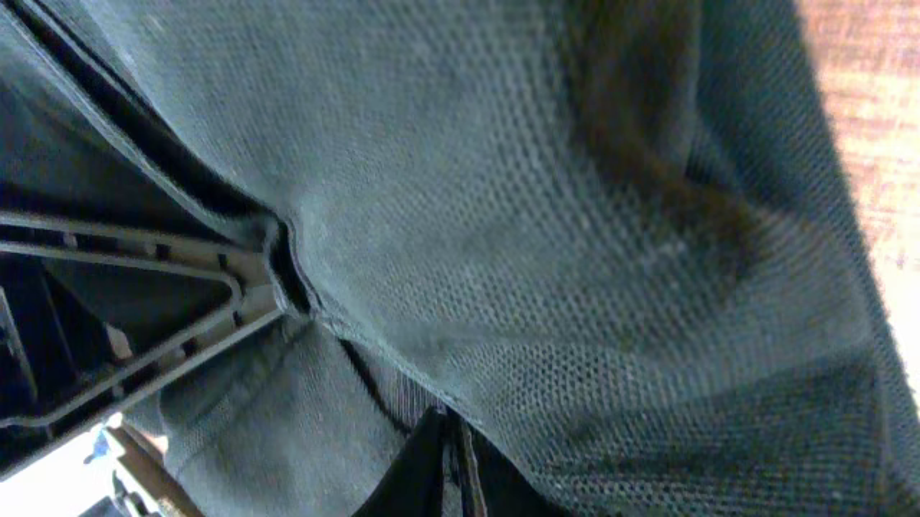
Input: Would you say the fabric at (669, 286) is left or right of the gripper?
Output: right
